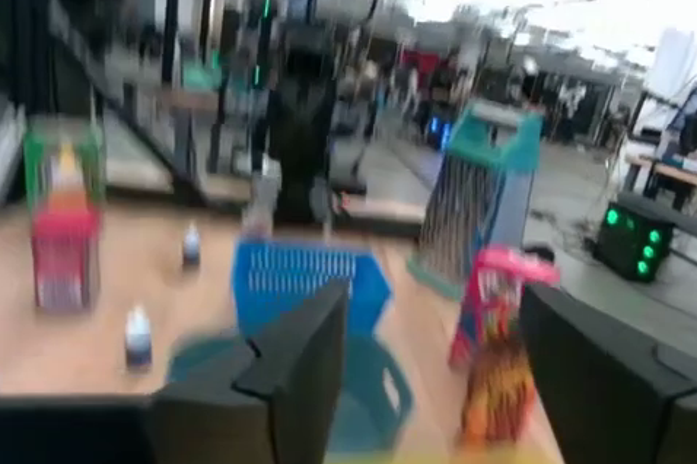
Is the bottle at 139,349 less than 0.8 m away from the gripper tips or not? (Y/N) Y
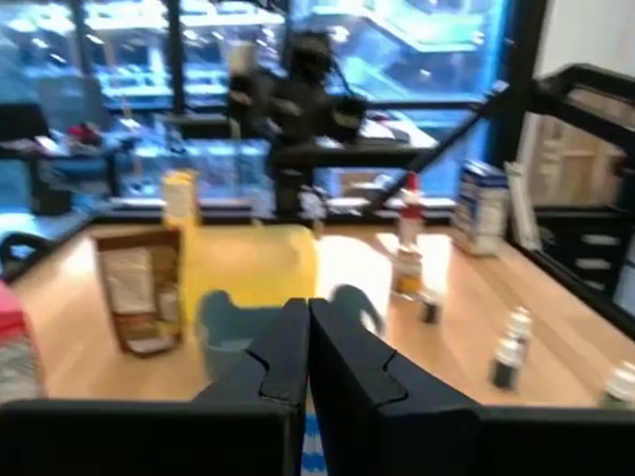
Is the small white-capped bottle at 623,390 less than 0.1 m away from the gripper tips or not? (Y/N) N
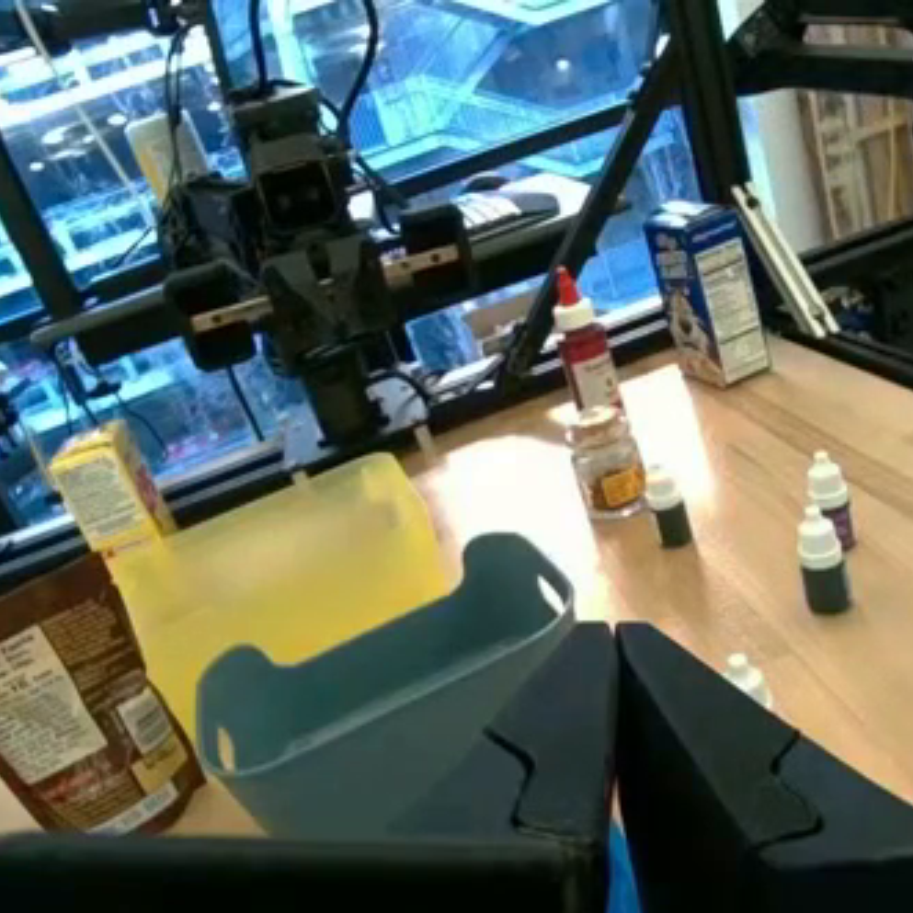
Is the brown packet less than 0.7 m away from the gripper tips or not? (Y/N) Y
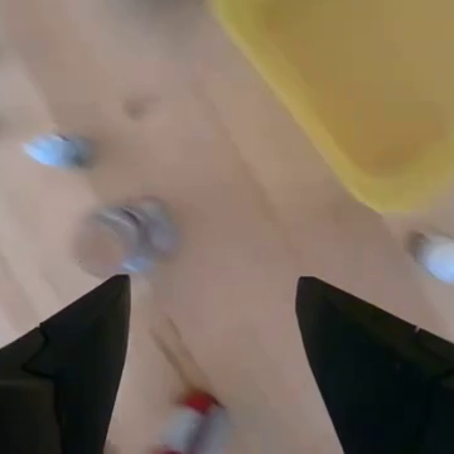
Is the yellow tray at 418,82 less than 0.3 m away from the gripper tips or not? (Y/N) Y
